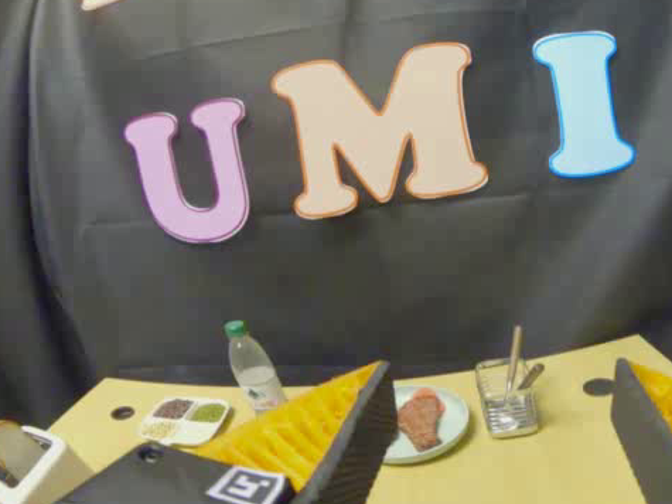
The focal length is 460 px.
1. What is the true 3D distance from the divided white dish at [181, 421] to pixel [178, 453] (centimetres)? Round it.
about 78 cm
2. Pixel [566, 283]: more than 40 cm from the lens or not? (yes/no)
yes
3. Checking: how far is pixel [650, 102] from pixel [659, 275] (centimetres)? Round it.
about 39 cm
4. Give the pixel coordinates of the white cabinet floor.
not found
5. Would you say the pale round plate at [450, 435] sits under 40 cm away from the camera? (yes/no)
no
